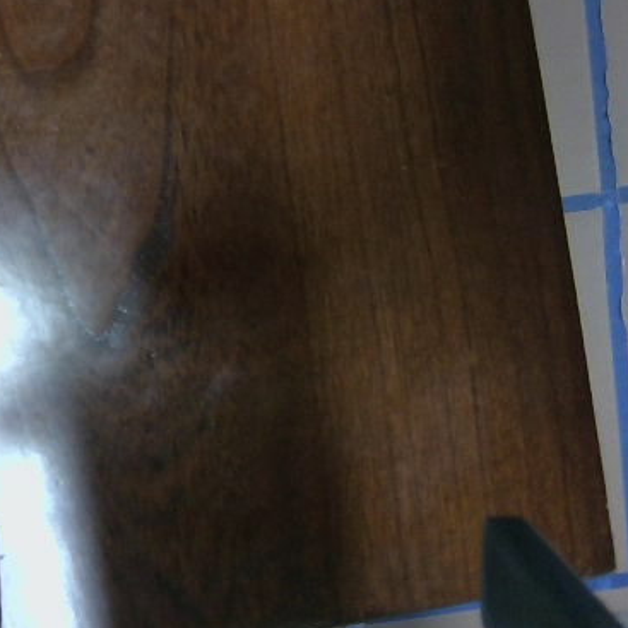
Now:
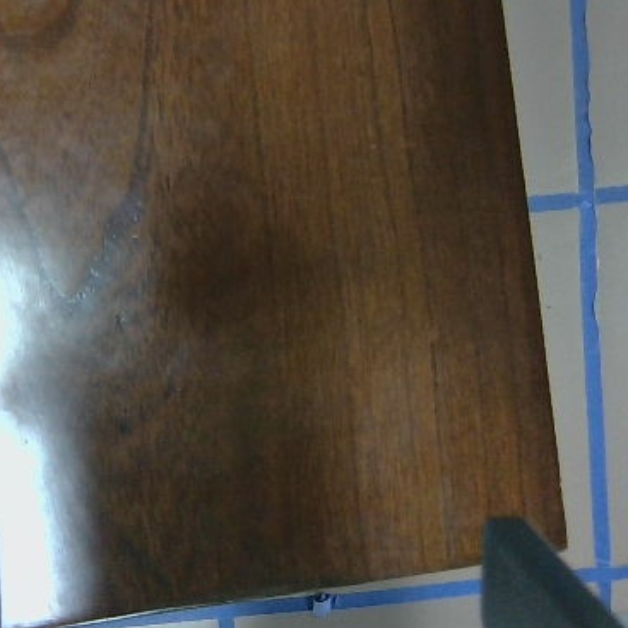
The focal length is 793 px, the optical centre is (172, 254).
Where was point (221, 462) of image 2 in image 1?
[260, 497]
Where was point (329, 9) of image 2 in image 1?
[353, 30]
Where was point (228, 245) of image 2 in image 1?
[258, 275]
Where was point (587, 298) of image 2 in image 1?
[614, 300]
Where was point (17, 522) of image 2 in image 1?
[54, 566]
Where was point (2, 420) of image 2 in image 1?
[33, 462]
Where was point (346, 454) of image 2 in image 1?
[388, 483]
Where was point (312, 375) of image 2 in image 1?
[349, 404]
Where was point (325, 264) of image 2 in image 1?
[359, 290]
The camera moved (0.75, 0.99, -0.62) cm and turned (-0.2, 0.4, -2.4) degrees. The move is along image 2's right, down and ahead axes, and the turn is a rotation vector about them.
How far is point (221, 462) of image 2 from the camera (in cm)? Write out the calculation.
In image 1: (260, 497)
Lens distortion: small
With the camera's turn undone = (260, 497) rotated by (0.2, -0.4, 2.4) degrees = (244, 497)
Shift in y = 497 − 462 = 35 px
Pixels from centre = 497 − 254 = 243 px
Depth = (focal length × move down − pixels from centre × move ahead) / shift = (793 × 0.99 − 243 × (-0.62)) / 35 = (785.07 − (-150.66)) / 35 = 935.73 / 35 = 26.7 cm
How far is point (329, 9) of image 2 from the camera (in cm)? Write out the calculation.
In image 1: (353, 30)
Lens distortion: small
With the camera's turn undone = (353, 30) rotated by (0.2, -0.4, 2.4) degrees = (357, 35)
Shift in x = 357 − 329 = 28 px
Pixels from centre = 357 − 172 = 185 px
Depth = (focal length × move right − pixels from centre × move ahead) / shift = (793 × 0.75 − 185 × (-0.62)) / 28 = (594.75 − (-114.7)) / 28 = 709.45 / 28 = 25.3 cm
